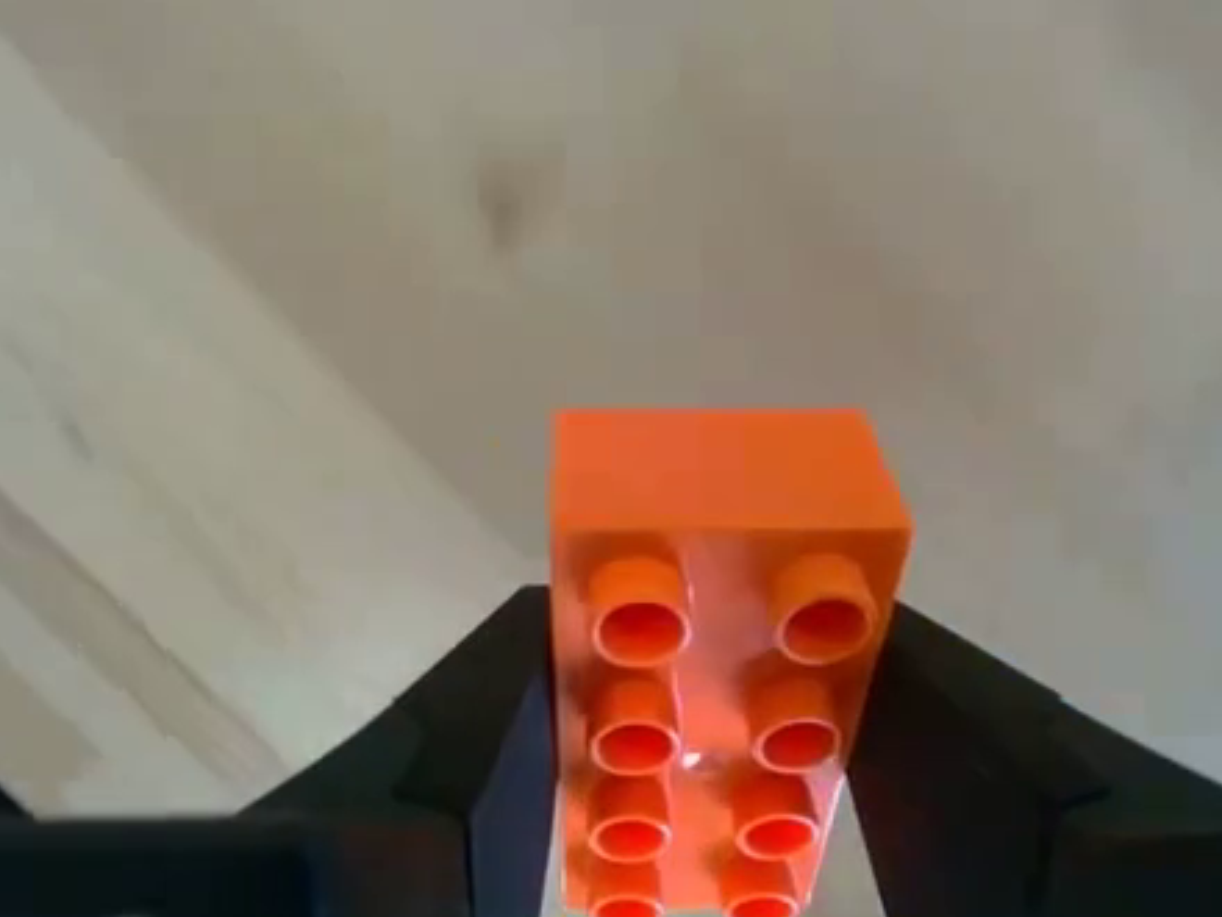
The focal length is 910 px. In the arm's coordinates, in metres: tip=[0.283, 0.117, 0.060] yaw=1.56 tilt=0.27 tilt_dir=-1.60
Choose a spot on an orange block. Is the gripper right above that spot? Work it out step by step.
Orange block: pixel (731, 532)
Where the gripper would land: (700, 634)
Error right in the image ≈ 0.007 m
Error up in the image ≈ 0.025 m
Image right, in the arm's axes = (cos(yaw), sin(yaw)) = (cos(1.56), sin(1.56)) = (0.011, 1.000)
Image up, in the arm's axes = (-sin(yaw), cos(yaw)) = (-1.000, 0.011)
Move = error right × image right + error up × image up = 0.007 × (0.011, 1.000) + 0.025 × (-1.000, 0.011) = (-0.025, 0.007) m
Goal = tip + move = (0.283, 0.117) + (-0.025, 0.007) = (0.258, 0.124) m
Distance to move = √((-0.025)² + 0.007²) = 0.026 m
Lined up (within 0.02 m)? 0.026 ≥ 0.02, so no
